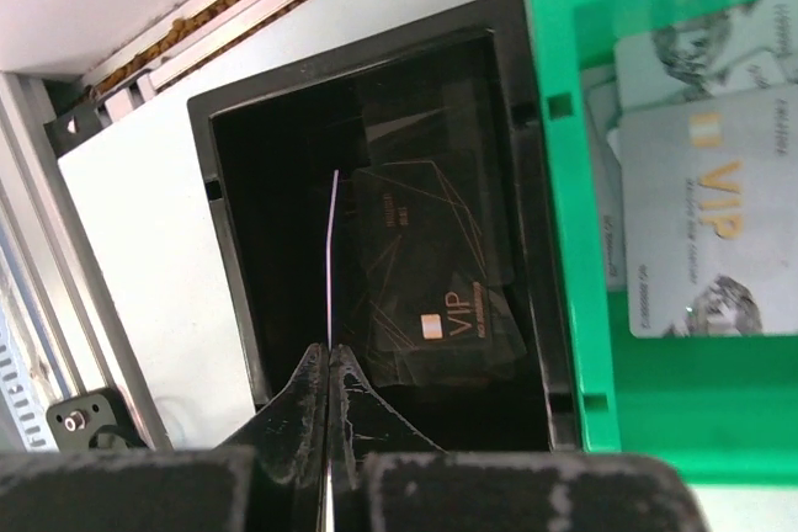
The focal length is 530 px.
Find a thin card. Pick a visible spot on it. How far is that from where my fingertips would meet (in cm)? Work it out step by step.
Where the fingertips would meet: at (329, 359), depth ≈ 14.9 cm
Thin card: at (714, 149), depth ≈ 18.5 cm
Forward = object depth - fingertip depth = 18.5 - 14.9 = 3.6 cm
Right of the fingertips ≈ 13.6 cm
Down from the fingertips ≈ -7.0 cm
Total distance = sqrt(forward^2 + right^2 + down^2) = sqrt(3.6^2 + 13.6^2 + (-7.0)^2) = 15.7 cm
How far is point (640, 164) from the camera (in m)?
0.195
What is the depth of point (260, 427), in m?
0.090
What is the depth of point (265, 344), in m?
0.210
